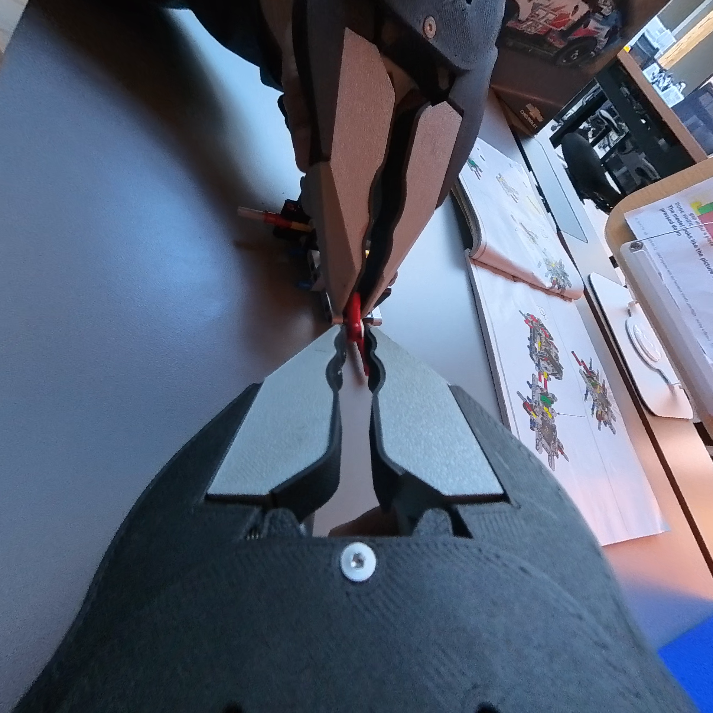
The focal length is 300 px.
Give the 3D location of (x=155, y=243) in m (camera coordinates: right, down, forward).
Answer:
(-0.107, -0.060, 0.158)

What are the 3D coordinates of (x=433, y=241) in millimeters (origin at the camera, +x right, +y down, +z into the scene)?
(74, -111, 289)

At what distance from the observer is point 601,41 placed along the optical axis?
489 mm

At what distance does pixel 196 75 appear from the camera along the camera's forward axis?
0.218 metres

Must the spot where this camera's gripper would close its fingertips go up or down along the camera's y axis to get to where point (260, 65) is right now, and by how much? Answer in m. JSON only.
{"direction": "up", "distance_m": 0.176}

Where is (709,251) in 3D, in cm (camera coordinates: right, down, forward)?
(39.3, -11.7, 33.3)

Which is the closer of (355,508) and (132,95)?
(355,508)

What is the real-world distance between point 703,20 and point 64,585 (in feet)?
26.167

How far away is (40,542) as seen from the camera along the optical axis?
4.01 inches

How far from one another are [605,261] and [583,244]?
65 millimetres

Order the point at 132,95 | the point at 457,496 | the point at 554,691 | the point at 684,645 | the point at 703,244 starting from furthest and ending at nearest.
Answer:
the point at 703,244, the point at 684,645, the point at 132,95, the point at 457,496, the point at 554,691

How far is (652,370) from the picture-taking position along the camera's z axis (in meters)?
0.437

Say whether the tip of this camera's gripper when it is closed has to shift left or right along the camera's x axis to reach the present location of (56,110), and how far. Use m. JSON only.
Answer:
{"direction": "left", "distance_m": 0.159}

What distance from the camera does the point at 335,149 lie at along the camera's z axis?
11.3 centimetres

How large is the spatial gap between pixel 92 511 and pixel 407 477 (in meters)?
0.121

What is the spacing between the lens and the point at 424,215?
14.5 cm

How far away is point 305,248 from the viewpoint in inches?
7.59

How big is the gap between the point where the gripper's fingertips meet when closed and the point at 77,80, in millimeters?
215

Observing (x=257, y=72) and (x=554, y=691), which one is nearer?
(x=554, y=691)

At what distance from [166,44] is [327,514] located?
0.334 m

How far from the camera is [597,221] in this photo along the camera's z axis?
7.112ft

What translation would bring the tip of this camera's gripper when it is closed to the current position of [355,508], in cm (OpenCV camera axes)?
(0.0, 9.4, 0.5)

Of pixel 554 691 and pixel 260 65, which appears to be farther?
pixel 260 65

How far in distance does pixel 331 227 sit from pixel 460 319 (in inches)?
6.79

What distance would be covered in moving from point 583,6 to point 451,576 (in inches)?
31.55

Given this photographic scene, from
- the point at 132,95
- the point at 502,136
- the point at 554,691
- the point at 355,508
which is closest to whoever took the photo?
the point at 554,691

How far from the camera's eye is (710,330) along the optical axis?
0.321m
